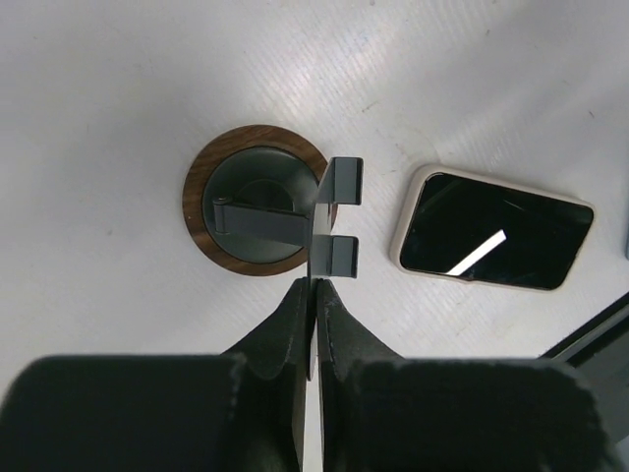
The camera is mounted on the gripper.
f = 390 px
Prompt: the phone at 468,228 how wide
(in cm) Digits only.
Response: 7.3

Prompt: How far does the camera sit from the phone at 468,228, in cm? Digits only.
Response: 26.3

